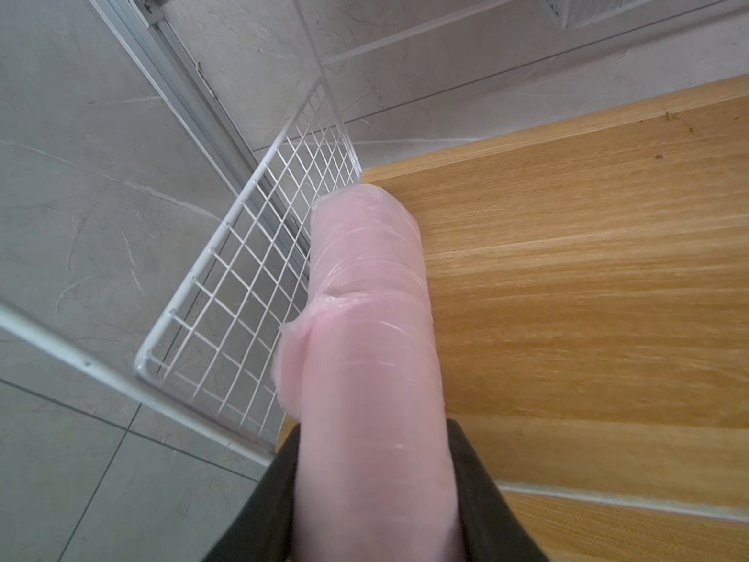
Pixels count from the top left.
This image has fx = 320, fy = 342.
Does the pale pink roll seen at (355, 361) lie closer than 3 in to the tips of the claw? Yep
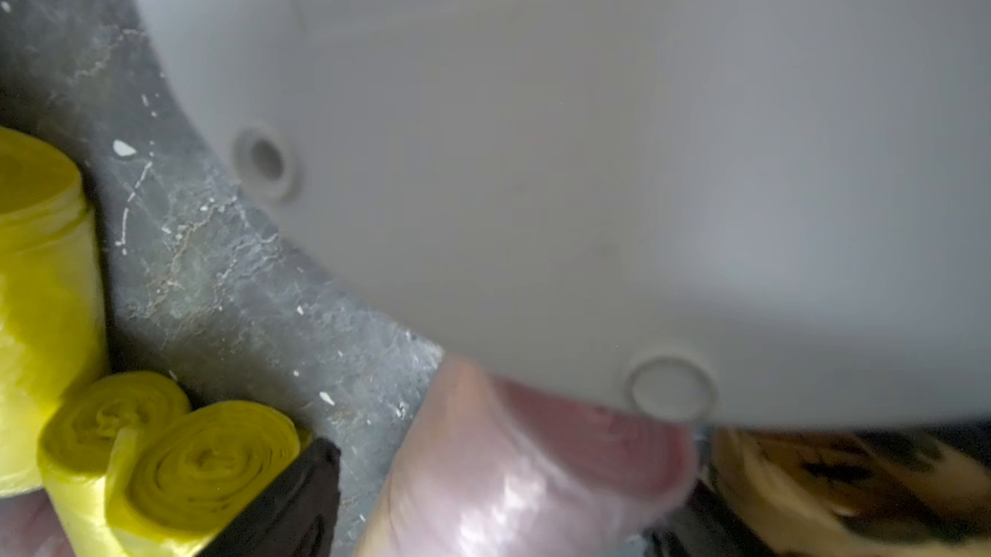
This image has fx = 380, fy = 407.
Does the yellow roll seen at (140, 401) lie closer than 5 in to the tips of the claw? Nope
